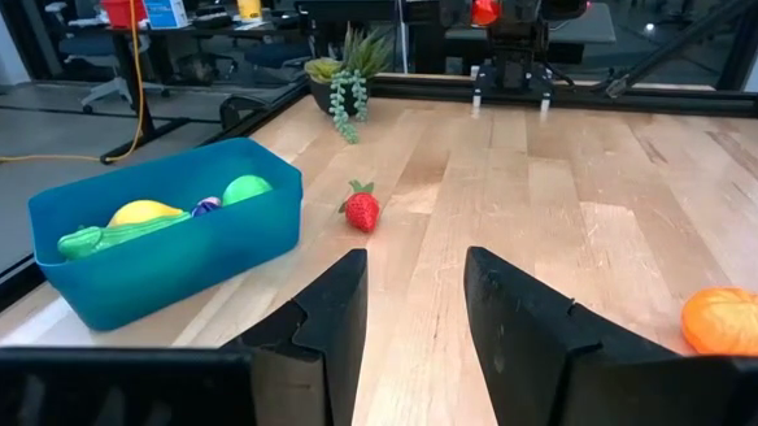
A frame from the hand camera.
<question>In the eye-in-hand camera, how far vertically is the blue tupperware at <148, 272> from the gripper's approach line?
A: 9.1 centimetres down B: 9.1 centimetres up</question>
<answer>A: 9.1 centimetres down</answer>
<question>How far do the fingertips need to slide left or right to match up with the blue tupperware at <148, 272>?
A: 16.5 centimetres right B: 16.5 centimetres left</question>
<answer>B: 16.5 centimetres left</answer>
<question>Tell me which way, left or right, the TCP should go for the red strawberry at <361, 207>.
A: right B: left</question>
<answer>B: left</answer>
<question>how far forward along the approach axis is the red strawberry at <361, 207> relative to the finger tips
A: 25.7 centimetres B: 12.7 centimetres</question>
<answer>A: 25.7 centimetres</answer>
<question>Estimate how far the green toy vegetable at <87, 242> sits to the left or right of the gripper tips.
A: 20.9 centimetres left B: 20.9 centimetres right</question>
<answer>A: 20.9 centimetres left</answer>
<question>how far forward along the approach axis is the blue tupperware at <148, 272> relative to the finger tips
A: 36.8 centimetres B: 23.9 centimetres C: 15.5 centimetres</question>
<answer>C: 15.5 centimetres</answer>
